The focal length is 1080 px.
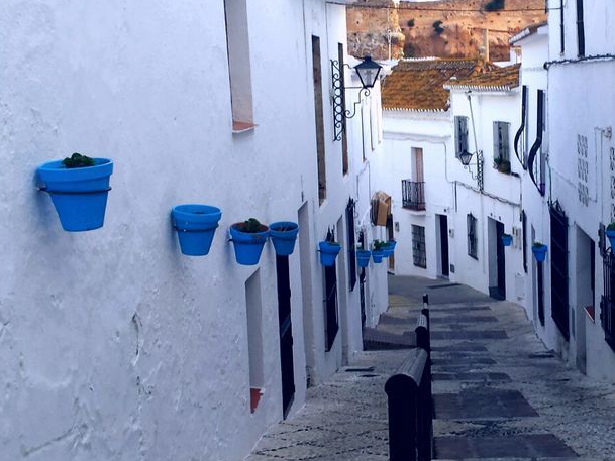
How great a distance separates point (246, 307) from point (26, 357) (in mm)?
4328

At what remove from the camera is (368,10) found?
3979cm

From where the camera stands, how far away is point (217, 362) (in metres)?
6.70

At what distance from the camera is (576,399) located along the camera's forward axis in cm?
1047

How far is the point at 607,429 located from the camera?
7.99 metres

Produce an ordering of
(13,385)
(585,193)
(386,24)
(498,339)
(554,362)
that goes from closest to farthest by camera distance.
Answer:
(13,385) → (585,193) → (554,362) → (498,339) → (386,24)

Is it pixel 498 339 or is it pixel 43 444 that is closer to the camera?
pixel 43 444

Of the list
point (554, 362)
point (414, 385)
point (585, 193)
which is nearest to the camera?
point (414, 385)

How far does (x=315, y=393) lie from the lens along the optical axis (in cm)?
1092

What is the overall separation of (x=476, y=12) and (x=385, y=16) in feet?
13.2

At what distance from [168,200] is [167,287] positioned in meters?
0.45

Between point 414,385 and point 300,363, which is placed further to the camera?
point 300,363

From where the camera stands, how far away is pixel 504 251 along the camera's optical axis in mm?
24668

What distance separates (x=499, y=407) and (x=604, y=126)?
3.09 m

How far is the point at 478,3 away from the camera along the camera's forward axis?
4154 cm

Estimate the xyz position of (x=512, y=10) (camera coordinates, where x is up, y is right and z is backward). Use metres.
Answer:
(8.63, 8.00, -41.63)

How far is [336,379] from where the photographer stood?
12390 mm

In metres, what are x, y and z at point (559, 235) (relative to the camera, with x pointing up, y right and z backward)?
(-0.07, 3.54, -14.88)

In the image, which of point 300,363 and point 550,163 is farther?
point 550,163

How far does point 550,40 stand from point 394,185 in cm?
1607

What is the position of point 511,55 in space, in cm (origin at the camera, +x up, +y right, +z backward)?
(457, 531, -2777)

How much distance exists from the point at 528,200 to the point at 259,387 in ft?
40.6

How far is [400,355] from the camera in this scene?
1505 cm
